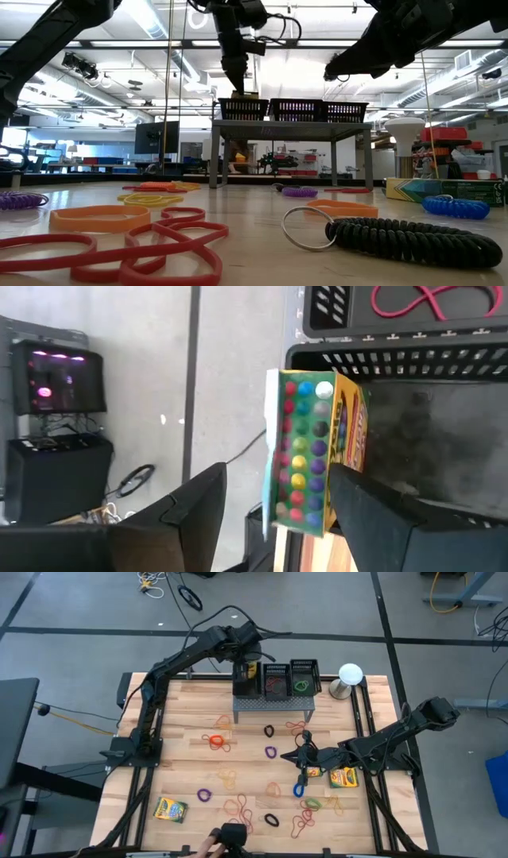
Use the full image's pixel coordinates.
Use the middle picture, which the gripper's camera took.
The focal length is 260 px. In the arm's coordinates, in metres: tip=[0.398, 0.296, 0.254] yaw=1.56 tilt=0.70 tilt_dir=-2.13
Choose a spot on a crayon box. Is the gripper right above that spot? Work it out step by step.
Crayon box: at (313, 451)
Going straight down, the gripper lands at: (283, 475)
Offset right in the picture ≈ 0.012 m
Offset up in the picture ≈ 0.010 m
Picture right, in the arm's axes = (cos(yaw), sin(yaw)) = (cos(1.56), sin(1.56)) = (0.011, 1.000)
Picture up, in the arm's axes = (-sin(yaw), cos(yaw)) = (-1.000, 0.011)
Move = offset right * picture right + offset up * picture up = 0.012 * (0.011, 1.000) + 0.010 * (-1.000, 0.011) = (-0.010, 0.012) m
New position = tip + move = (0.398, 0.296) + (-0.010, 0.012) = (0.388, 0.308) m
Distance to move = sqrt((-0.010)^2 + 0.012^2) = 0.016 m
Lined up (within 0.02 m)? 0.016 < 0.02, so yes
